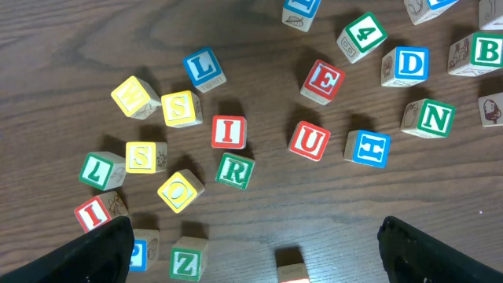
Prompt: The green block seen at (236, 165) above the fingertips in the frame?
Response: yes

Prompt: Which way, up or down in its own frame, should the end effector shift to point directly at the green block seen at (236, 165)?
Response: down

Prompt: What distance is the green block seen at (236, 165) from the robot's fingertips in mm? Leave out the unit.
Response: 147

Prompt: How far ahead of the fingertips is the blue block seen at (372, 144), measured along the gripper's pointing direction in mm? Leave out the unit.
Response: 138

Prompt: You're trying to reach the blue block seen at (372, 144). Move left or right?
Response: right

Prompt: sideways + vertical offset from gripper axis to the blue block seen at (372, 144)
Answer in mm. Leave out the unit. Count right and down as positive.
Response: [110, 33]

